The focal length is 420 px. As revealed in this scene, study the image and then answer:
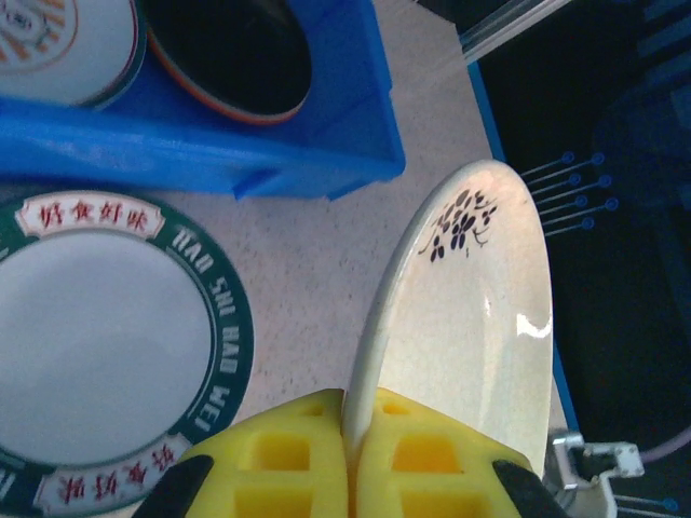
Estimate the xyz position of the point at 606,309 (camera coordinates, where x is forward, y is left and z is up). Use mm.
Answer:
(646, -404, -79)

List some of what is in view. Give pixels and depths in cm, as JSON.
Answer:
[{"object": "blue bin", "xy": [217, 141], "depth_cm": 21.9}]

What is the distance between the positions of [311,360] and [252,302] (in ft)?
0.233

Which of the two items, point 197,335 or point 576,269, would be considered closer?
point 197,335

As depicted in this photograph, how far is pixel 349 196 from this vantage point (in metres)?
0.427

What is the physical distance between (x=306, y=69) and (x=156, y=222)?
0.651 feet

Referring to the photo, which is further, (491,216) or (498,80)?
(498,80)

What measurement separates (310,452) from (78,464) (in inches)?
8.66

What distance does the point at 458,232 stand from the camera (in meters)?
0.130

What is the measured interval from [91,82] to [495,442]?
28.6cm

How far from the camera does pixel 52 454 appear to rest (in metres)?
0.214

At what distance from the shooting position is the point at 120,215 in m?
0.260

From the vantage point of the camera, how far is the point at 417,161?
0.528m

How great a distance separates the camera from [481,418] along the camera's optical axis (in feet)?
0.532

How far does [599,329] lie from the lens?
655 millimetres

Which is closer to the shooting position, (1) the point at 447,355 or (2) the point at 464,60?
(1) the point at 447,355

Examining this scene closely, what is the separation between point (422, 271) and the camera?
119 millimetres

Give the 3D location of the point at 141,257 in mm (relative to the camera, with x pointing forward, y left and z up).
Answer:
(269, 131, 1)
